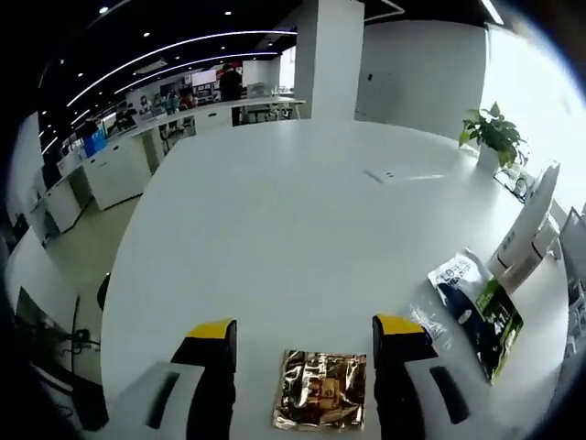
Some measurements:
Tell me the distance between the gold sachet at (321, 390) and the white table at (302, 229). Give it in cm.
16.5
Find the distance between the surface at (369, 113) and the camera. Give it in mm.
2633
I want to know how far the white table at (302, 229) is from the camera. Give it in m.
0.221
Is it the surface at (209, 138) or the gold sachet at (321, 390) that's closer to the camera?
gold sachet at (321, 390)
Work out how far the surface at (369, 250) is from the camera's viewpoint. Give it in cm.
20.1
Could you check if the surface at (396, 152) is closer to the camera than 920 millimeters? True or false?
True.
